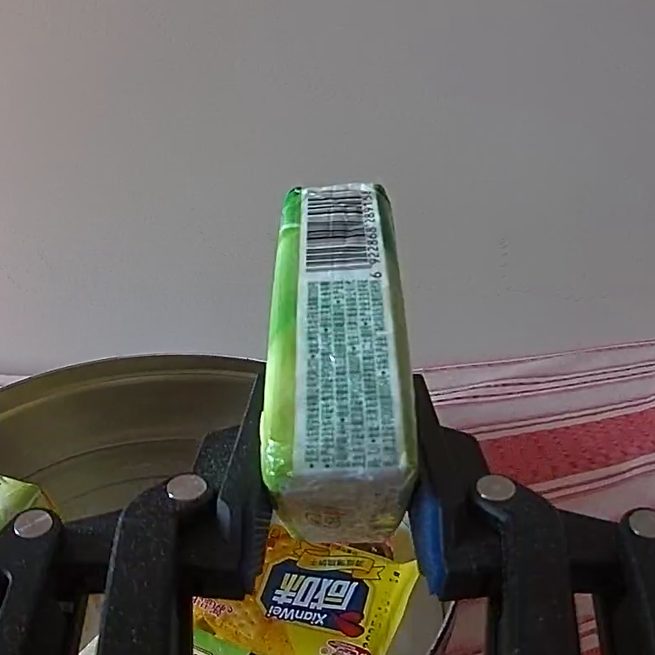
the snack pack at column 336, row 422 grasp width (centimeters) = 2.7
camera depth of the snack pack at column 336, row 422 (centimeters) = 8.7
